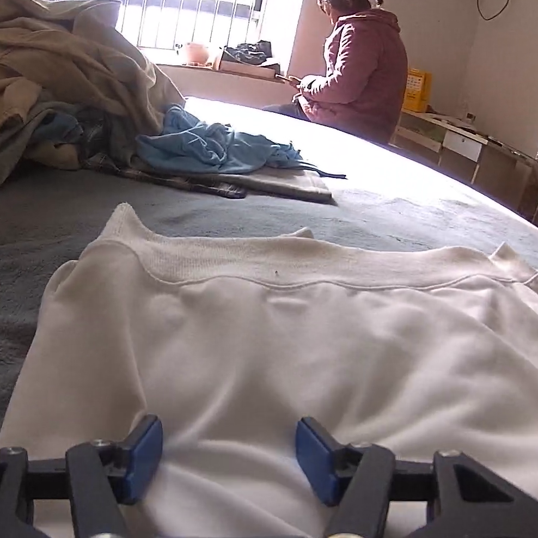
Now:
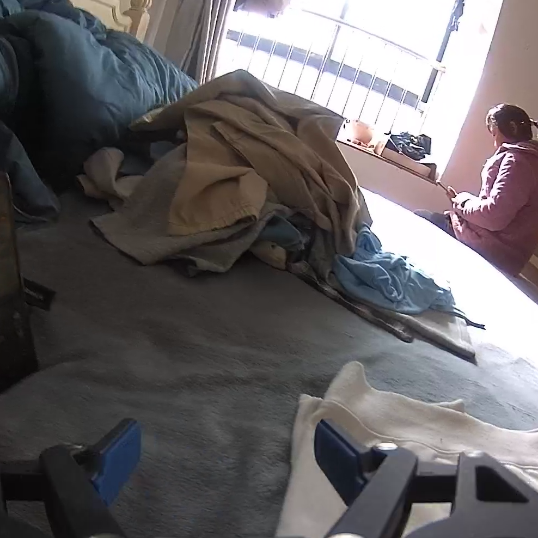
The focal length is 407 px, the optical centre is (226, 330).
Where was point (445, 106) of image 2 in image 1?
[280, 8]
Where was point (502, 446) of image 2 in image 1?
[384, 268]
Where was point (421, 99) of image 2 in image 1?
[254, 9]
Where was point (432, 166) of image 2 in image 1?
[275, 67]
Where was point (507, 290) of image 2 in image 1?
[373, 150]
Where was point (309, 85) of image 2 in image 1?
[134, 23]
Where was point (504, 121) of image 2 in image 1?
out of view
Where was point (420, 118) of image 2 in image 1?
[256, 26]
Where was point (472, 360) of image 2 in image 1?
[330, 202]
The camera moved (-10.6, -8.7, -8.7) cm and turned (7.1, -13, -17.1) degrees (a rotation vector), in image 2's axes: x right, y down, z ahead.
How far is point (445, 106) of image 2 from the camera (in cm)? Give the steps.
Same point in image 1: (280, 8)
Lens distortion: too large to triangulate
Estimated depth ≈ 217.5 cm
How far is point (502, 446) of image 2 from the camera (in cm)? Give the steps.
Same point in image 1: (384, 268)
Lens distortion: too large to triangulate
Estimated depth ≈ 34.8 cm
